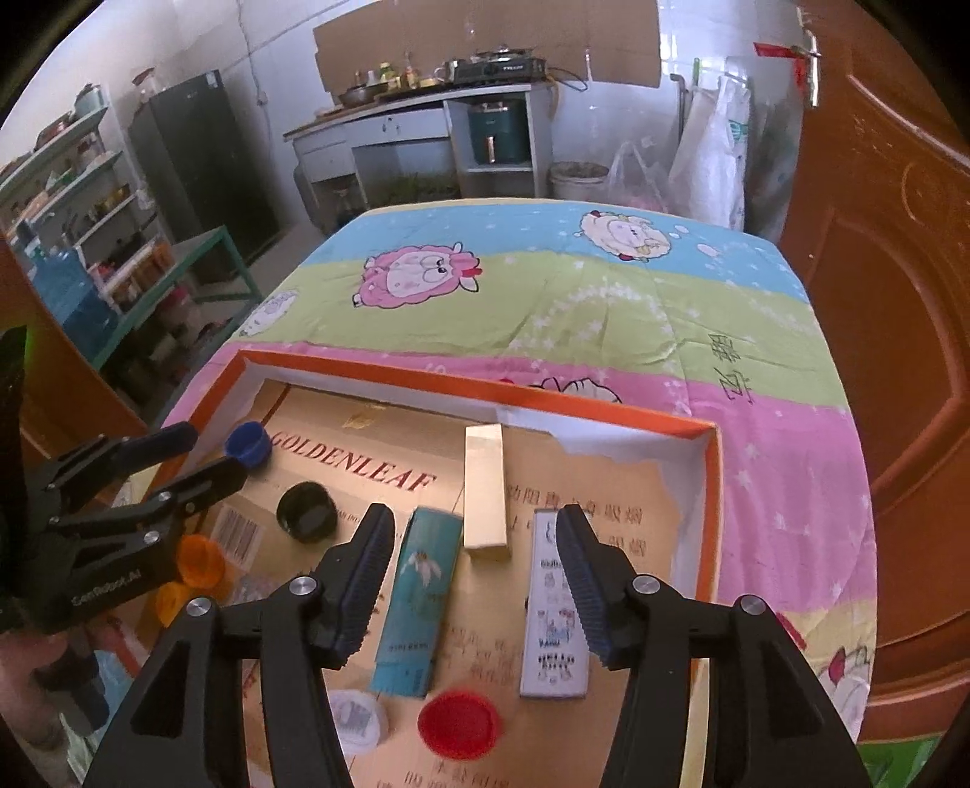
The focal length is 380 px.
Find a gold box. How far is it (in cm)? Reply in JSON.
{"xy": [485, 491], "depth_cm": 15.6}
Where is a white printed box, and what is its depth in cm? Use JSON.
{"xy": [555, 617], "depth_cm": 12.4}
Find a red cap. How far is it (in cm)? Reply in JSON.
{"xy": [461, 724], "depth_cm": 10.3}
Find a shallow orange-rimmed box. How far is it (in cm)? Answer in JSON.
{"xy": [485, 389], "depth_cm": 17.8}
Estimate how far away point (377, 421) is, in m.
0.208
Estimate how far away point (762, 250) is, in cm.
28.7
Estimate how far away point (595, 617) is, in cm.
7.6
